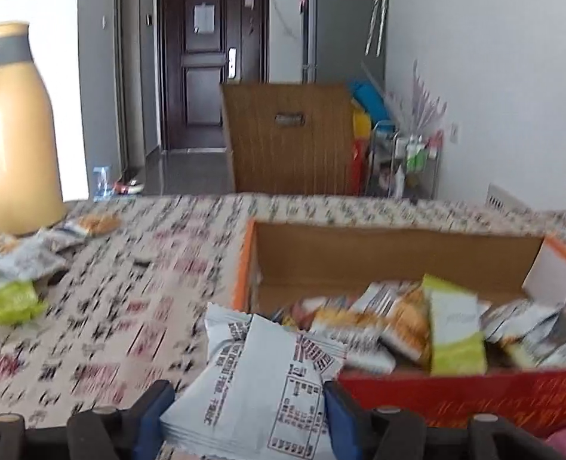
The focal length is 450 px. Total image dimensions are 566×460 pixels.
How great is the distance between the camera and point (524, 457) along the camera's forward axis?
7.4 cm

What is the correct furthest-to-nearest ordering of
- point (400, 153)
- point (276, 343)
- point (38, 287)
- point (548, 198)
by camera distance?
point (400, 153) → point (548, 198) → point (38, 287) → point (276, 343)

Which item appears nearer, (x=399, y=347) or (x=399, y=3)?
(x=399, y=347)

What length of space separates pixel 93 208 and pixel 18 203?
0.465 ft

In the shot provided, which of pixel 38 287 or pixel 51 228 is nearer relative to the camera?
pixel 38 287

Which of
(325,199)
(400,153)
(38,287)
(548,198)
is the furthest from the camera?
(400,153)

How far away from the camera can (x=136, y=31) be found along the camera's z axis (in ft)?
11.835

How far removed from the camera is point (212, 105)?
462.6cm

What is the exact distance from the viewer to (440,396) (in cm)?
22.2

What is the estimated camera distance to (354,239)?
431 millimetres

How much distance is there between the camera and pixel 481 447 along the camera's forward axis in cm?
7.7

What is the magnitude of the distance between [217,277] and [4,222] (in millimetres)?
339

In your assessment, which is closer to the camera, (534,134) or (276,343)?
(276,343)

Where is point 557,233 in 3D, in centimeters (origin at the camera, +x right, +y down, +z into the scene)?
(46.6, -0.6, 65.6)

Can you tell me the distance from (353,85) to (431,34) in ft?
2.470

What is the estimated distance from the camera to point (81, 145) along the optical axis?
2.556 metres

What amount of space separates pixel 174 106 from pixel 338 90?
12.014ft

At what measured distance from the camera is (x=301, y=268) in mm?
442

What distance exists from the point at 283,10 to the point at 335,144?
367.3 centimetres

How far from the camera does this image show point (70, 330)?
0.354 metres

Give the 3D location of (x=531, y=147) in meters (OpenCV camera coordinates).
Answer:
(0.848, -0.299, 1.341)

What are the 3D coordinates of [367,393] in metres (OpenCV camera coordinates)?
(0.045, 0.084, 0.219)

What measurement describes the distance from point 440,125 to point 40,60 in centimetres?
232.1
